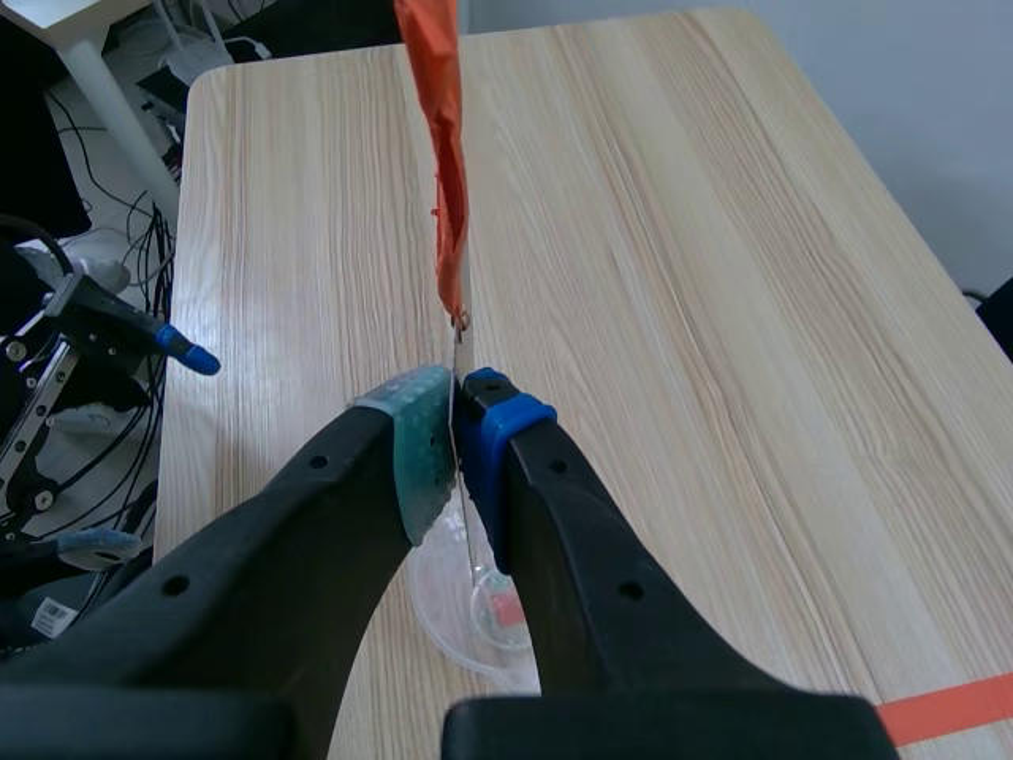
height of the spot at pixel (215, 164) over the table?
about 0.0 centimeters

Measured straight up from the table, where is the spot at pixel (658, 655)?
about 32.1 centimeters

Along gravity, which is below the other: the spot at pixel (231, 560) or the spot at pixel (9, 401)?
the spot at pixel (9, 401)

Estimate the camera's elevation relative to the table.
about 38.4 centimeters

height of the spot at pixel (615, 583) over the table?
about 31.6 centimeters

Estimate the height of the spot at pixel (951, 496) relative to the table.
about 0.0 centimeters

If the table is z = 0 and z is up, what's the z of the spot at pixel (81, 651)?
about 32.4 centimeters

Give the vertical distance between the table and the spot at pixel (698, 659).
about 32.1 centimeters

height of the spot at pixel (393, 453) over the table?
about 28.9 centimeters

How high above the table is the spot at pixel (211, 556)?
about 31.5 centimeters

